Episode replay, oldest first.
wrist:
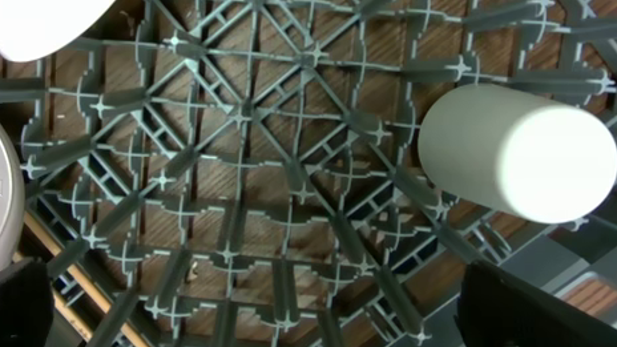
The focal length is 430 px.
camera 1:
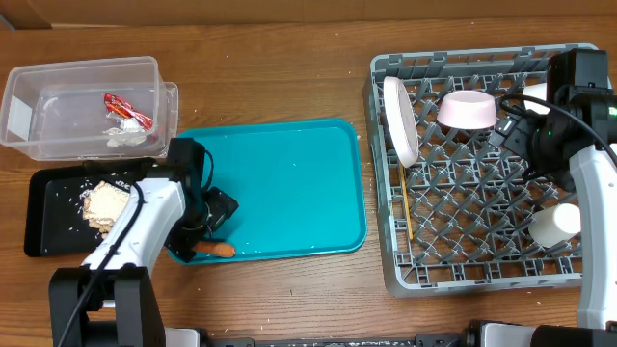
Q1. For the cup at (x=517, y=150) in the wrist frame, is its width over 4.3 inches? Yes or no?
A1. no

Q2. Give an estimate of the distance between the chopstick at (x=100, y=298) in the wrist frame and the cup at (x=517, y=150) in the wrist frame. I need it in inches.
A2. 11.1 inches

